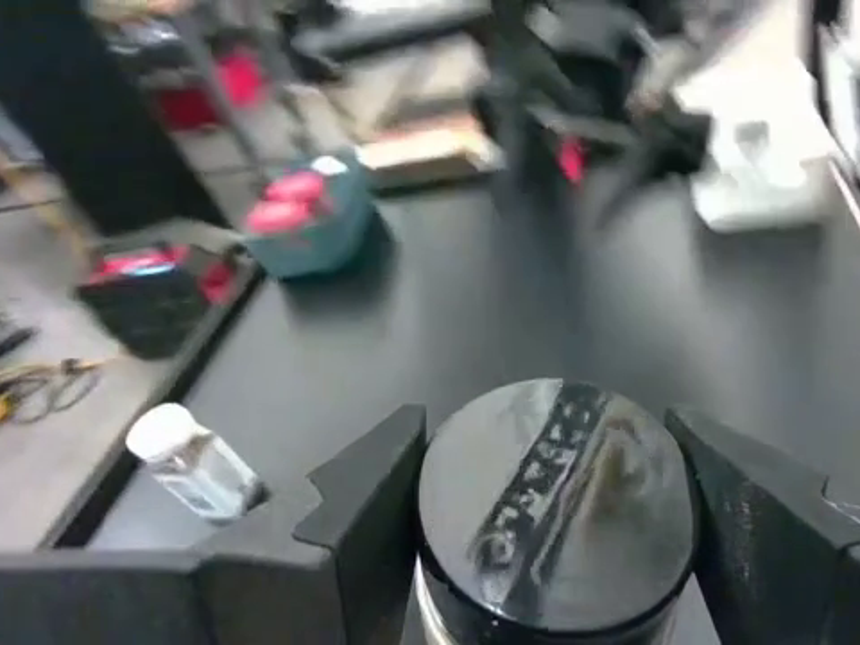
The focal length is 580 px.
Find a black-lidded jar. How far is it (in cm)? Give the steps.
Position in the image: (559, 525)
Edge pixels: (420, 512), (694, 512)
Size in pixels = 694 − 420 = 274 px
True size ≈ 3.9 cm
Distance = focal length × true size ÷ size in pixels = 580 × 3.9 ÷ 274 = 8.3 cm
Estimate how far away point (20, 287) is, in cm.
307.7
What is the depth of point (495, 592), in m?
0.074
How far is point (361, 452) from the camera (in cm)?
8.4
